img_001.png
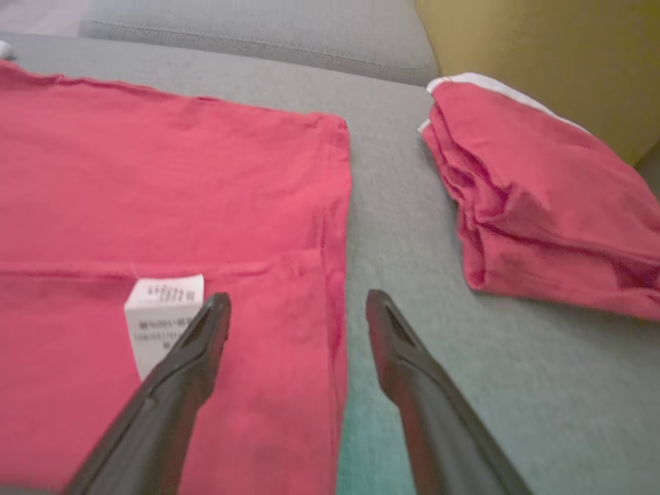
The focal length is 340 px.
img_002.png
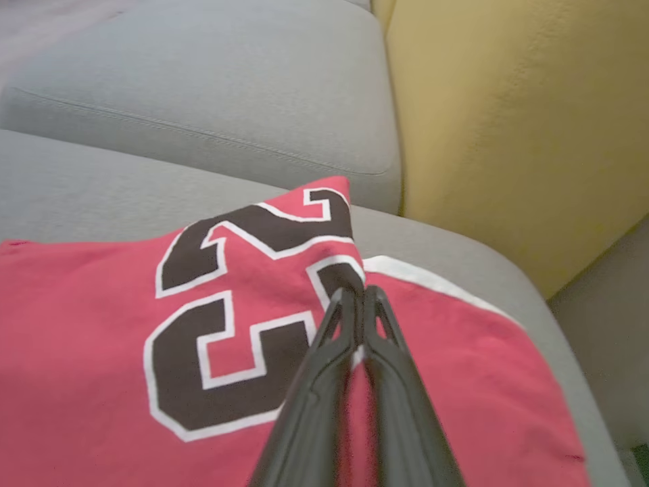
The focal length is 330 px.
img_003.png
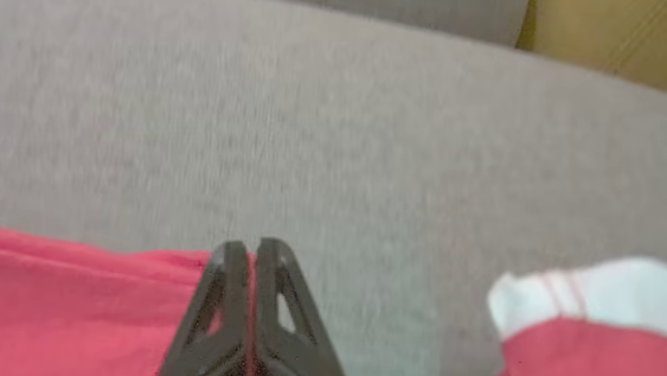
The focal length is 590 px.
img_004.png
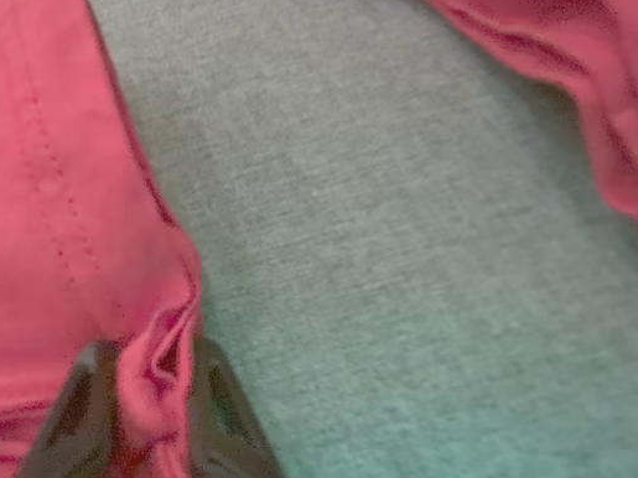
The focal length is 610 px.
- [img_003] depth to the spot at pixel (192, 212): 156 mm
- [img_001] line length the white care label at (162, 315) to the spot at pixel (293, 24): 508 mm
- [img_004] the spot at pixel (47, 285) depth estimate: 95 mm
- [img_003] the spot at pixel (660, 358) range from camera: 122 mm
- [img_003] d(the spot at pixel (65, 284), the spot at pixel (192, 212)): 39 mm
